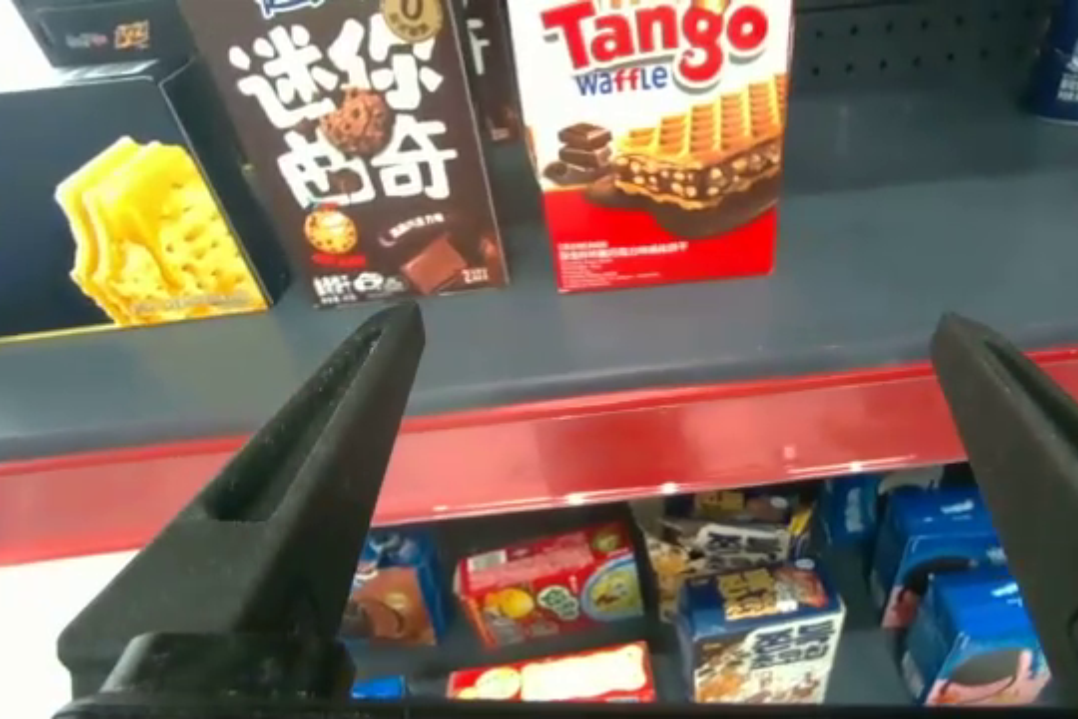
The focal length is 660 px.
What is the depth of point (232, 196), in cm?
27.8
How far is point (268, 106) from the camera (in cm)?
24.3
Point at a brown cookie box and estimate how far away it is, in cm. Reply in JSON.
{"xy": [354, 148], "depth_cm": 25.4}
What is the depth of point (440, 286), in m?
0.298
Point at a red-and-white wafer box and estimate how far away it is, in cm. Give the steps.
Pixel: (663, 130)
Endpoints: (528, 146), (783, 146)
Size in pixels = 783 − 528 = 255 px
True size ≈ 10.0 cm
Depth = focal length × true size / size in pixels = 660 × 10.0 / 255 = 25.9 cm
